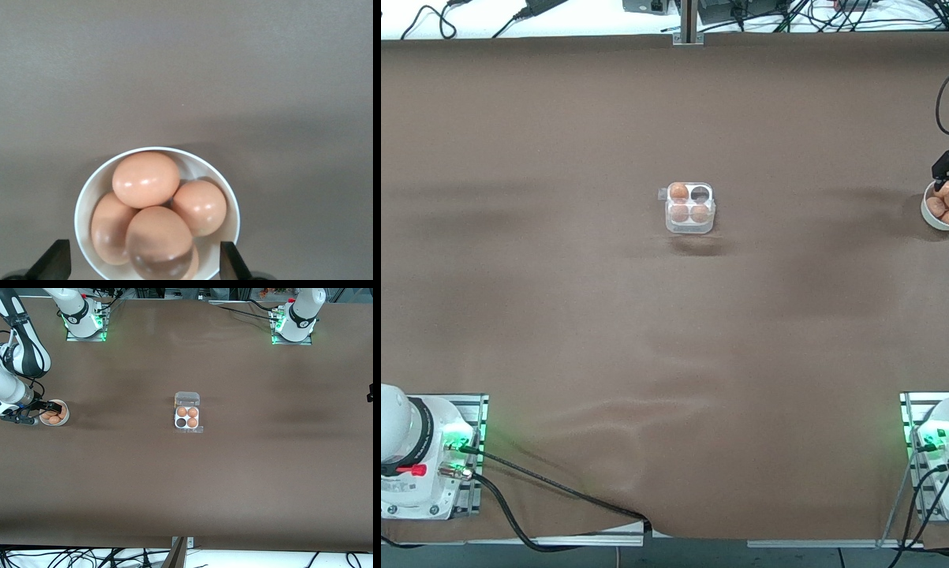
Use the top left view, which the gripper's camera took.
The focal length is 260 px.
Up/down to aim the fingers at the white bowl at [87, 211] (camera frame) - Up.
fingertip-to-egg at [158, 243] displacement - Right: 0.7 centimetres / up: 0.6 centimetres / back: 0.8 centimetres.
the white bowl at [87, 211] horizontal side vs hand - Left.
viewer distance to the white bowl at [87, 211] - 19.4 centimetres.
